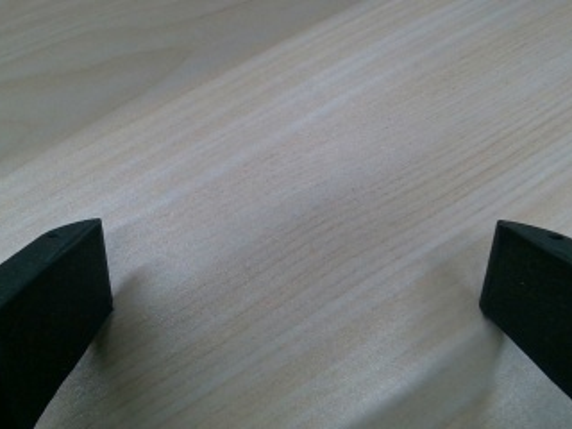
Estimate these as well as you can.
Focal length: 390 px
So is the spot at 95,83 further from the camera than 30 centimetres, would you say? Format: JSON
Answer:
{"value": false}
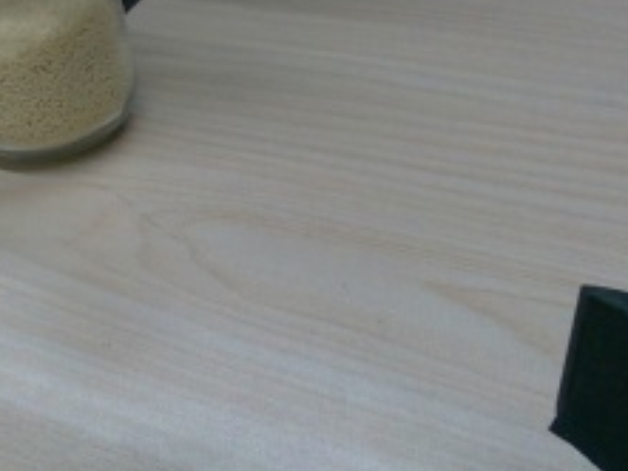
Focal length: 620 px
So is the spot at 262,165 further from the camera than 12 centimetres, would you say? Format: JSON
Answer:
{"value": true}
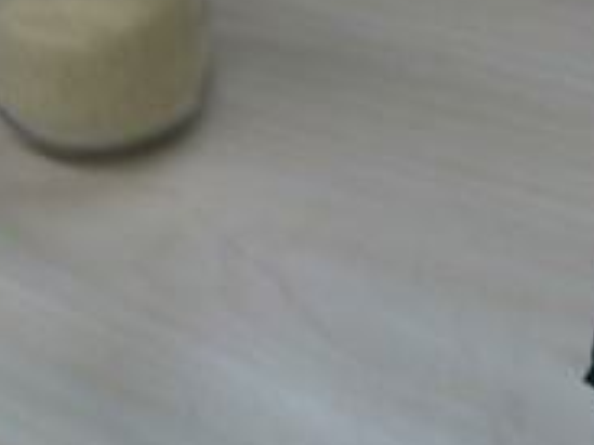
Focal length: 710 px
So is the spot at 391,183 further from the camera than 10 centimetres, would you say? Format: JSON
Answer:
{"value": true}
